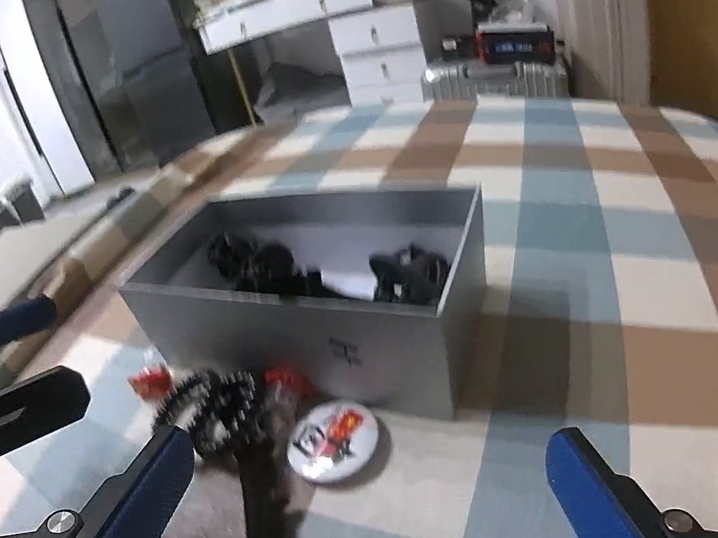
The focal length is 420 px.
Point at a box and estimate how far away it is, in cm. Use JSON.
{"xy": [403, 358], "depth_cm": 15.8}
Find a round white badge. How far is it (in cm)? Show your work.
Location: (334, 438)
Edge pixels: (297, 473), (369, 410)
Apparent size = √((369 - 297)² + (473 - 410)²) = 96 px
Physical size ≈ 4.2 cm
Distance = focal length · physical size / apparent size = 420 · 4.2 / 96 = 18.4 cm
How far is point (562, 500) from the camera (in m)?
0.09
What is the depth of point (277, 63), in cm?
187.0
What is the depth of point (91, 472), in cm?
18.9
